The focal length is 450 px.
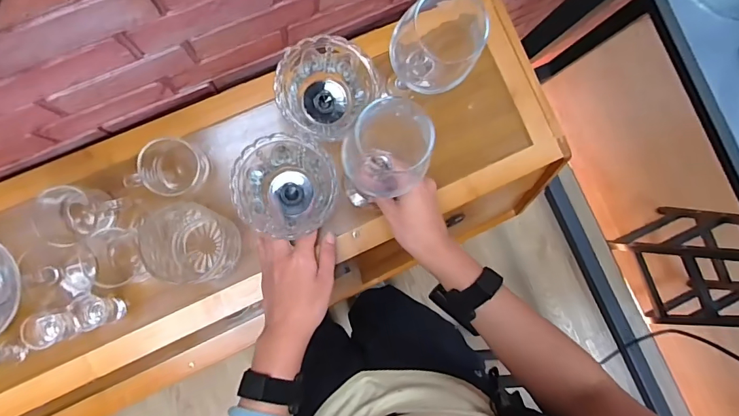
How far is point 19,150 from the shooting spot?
0.439 meters

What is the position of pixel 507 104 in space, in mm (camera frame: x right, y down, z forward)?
(167, -126, 542)

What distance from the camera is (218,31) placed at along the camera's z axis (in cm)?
41.0

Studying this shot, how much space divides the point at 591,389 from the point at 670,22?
39.4 centimetres

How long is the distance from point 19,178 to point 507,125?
21.57 inches

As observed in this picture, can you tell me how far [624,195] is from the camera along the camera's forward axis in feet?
5.434

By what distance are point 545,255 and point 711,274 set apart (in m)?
0.610

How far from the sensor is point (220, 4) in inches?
14.19

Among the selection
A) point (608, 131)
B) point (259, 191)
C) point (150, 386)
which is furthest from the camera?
point (608, 131)

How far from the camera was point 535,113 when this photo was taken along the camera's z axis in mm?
539

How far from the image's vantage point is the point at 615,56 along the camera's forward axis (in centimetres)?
144.4

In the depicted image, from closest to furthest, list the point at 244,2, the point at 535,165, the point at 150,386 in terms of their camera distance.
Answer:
the point at 244,2
the point at 535,165
the point at 150,386

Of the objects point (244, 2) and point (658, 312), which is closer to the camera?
point (244, 2)

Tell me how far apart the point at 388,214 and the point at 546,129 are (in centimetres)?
23.5

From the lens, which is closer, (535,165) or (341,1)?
(341,1)

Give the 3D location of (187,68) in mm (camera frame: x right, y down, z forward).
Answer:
(-180, -138, 441)

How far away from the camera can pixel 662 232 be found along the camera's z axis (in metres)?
1.599

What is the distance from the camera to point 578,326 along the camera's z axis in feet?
4.597

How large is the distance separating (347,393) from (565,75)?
4.883ft

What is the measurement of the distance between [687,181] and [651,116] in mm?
237

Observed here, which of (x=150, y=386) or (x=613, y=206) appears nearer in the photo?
(x=150, y=386)

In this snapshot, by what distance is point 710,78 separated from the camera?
47.5 centimetres

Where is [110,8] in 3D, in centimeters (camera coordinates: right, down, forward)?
(-17.9, -13.8, 30.9)
